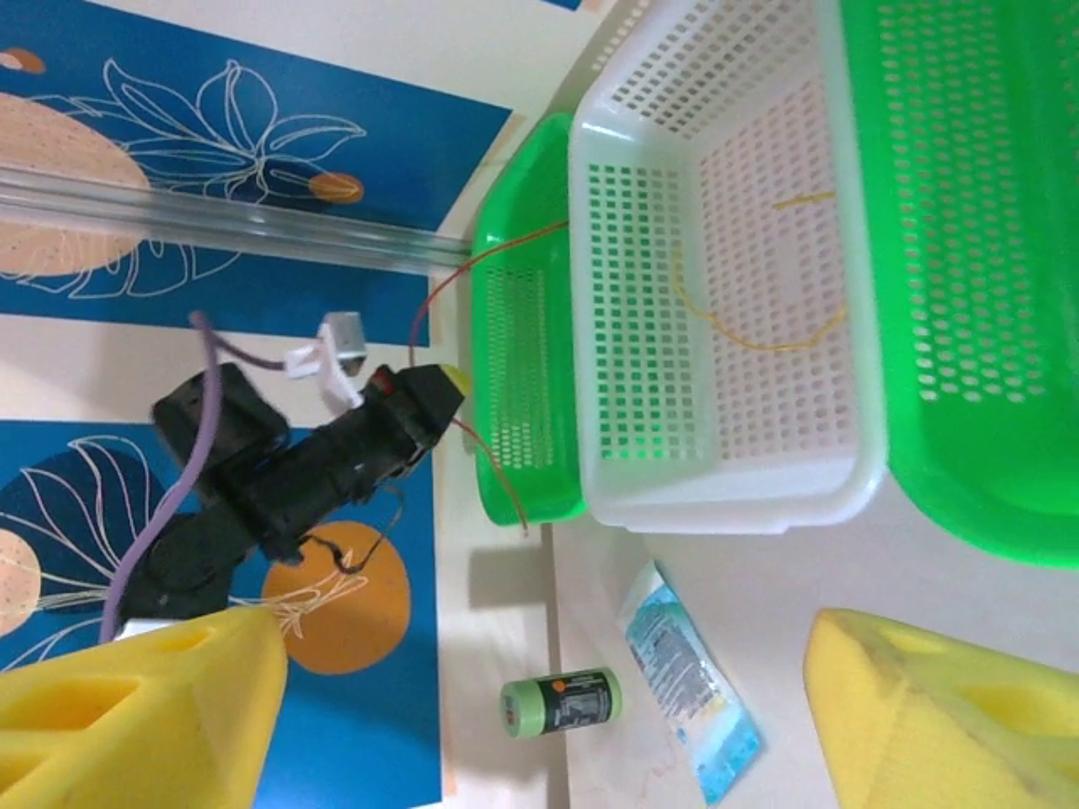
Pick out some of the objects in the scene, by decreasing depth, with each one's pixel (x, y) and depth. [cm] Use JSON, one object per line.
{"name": "green plastic basket", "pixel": [525, 408], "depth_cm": 76.6}
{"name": "green cylindrical roll", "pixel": [530, 708], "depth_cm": 60.1}
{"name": "white plastic basket", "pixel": [729, 375], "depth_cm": 51.1}
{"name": "blue white packet", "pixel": [719, 735], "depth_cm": 50.0}
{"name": "green plastic basket", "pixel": [966, 112], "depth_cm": 31.6}

